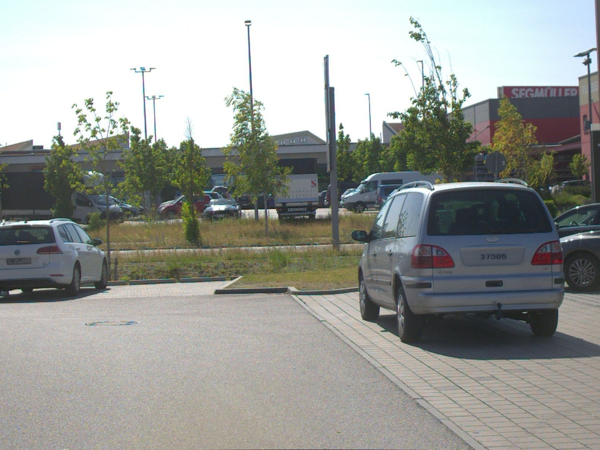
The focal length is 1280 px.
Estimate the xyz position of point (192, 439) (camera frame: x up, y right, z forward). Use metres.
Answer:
(-1.39, -0.70, 8.36)

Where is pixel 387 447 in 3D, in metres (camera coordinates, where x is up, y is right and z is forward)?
(-1.41, 0.56, 8.17)

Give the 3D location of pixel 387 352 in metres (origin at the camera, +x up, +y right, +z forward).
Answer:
(-1.34, 0.92, 13.56)

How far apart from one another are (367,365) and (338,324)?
438cm

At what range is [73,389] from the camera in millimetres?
10641

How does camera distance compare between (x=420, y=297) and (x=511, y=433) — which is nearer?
(x=511, y=433)

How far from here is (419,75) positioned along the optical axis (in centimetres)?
3262

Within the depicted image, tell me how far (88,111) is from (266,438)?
2505 cm

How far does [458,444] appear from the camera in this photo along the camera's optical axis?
27.0 ft

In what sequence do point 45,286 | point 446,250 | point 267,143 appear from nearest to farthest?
1. point 446,250
2. point 45,286
3. point 267,143

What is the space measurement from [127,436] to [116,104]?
80.6 feet

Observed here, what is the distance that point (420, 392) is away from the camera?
34.6 ft

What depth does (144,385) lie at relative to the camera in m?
10.9

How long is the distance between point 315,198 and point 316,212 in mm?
837

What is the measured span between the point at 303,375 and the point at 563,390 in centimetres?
240

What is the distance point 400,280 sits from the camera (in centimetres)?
1457

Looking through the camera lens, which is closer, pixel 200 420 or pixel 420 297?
pixel 200 420

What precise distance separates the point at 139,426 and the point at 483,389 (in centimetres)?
308

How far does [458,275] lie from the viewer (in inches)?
528

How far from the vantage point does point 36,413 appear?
31.2 ft

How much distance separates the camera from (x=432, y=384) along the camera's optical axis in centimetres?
1107

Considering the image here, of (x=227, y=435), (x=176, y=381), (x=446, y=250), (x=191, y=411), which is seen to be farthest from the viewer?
(x=446, y=250)
